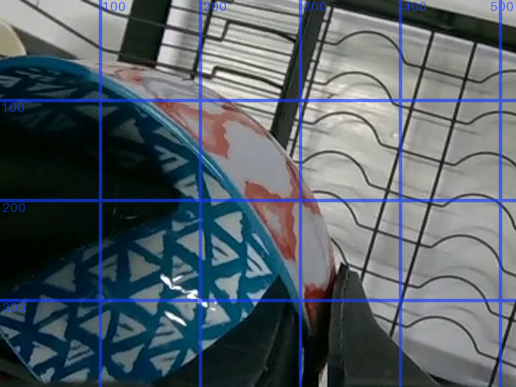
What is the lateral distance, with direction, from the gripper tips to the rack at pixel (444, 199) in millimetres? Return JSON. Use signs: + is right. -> {"right_mm": 92}
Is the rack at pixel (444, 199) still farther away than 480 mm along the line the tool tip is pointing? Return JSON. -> {"value": false}
